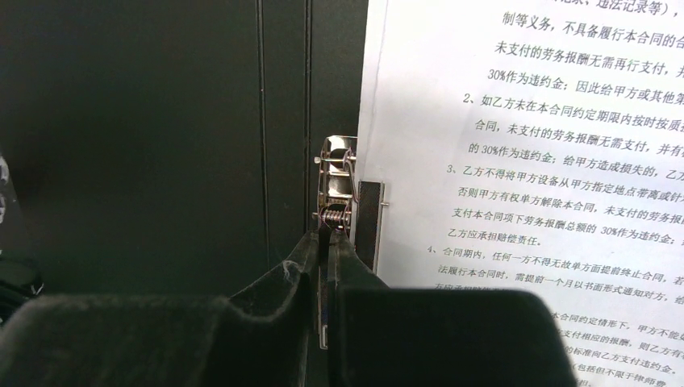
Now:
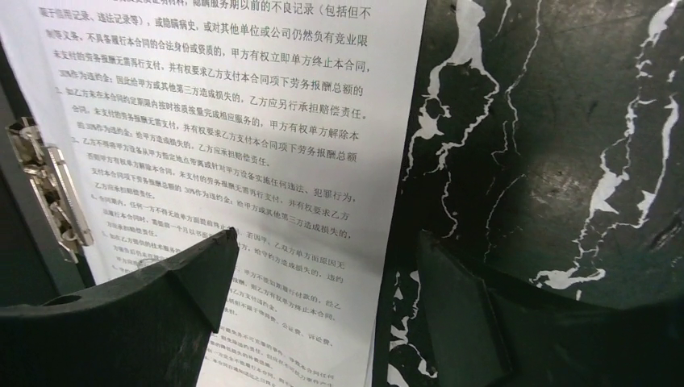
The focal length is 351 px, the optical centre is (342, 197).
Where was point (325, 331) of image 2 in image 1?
hidden
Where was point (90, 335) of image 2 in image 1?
on the gripper
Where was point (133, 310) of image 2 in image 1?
on the gripper
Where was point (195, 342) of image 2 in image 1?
on the gripper
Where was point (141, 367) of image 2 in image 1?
on the gripper
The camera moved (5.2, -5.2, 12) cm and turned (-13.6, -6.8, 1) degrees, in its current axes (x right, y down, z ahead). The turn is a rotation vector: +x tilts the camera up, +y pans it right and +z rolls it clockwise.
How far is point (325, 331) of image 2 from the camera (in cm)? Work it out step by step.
Same point in image 1: hidden, so can't triangulate
Depth ≈ 19.3 cm
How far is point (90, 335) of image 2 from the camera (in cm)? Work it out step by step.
Same point in image 1: it moves with the camera, so can't triangulate
Depth ≈ 6.2 cm
